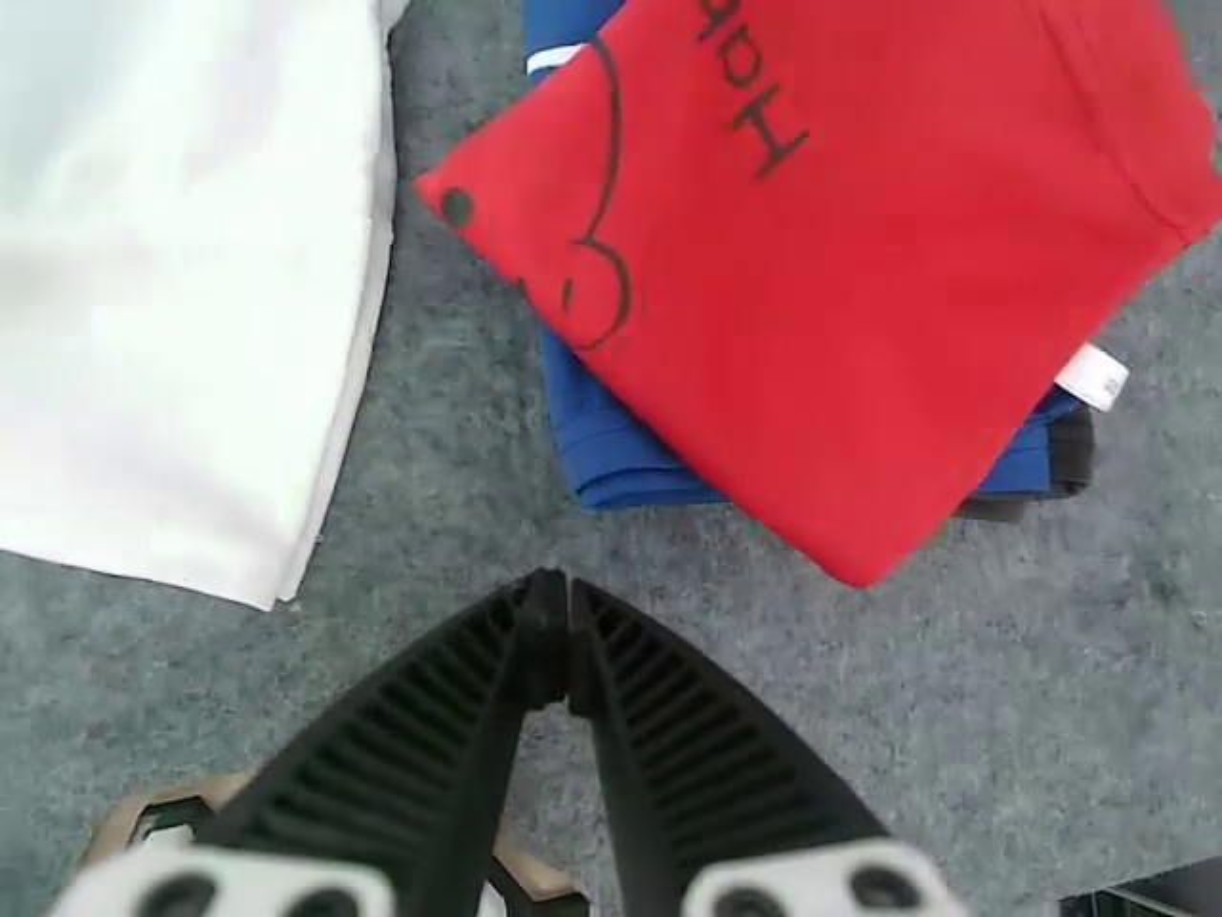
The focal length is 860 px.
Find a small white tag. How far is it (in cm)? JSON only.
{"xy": [1093, 375], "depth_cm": 22.2}
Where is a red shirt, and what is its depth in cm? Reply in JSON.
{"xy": [898, 325], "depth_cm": 21.3}
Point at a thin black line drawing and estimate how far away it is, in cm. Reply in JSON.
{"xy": [617, 130], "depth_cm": 19.9}
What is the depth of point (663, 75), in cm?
20.0
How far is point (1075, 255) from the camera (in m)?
0.225
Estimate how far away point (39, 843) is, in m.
0.221
